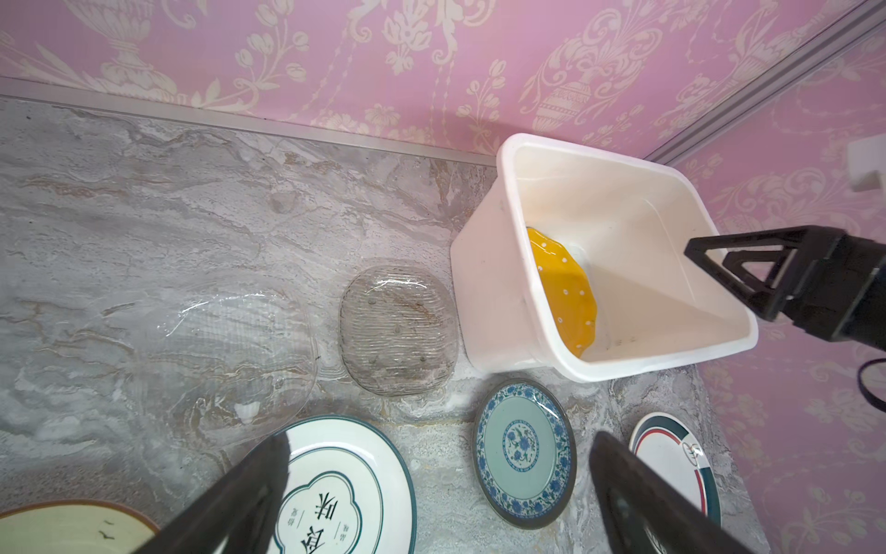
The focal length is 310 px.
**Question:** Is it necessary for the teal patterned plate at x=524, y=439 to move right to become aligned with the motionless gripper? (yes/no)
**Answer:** No.

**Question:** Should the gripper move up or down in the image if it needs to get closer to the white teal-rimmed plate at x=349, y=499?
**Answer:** Down.

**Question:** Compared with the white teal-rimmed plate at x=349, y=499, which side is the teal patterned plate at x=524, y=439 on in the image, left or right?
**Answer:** Right.

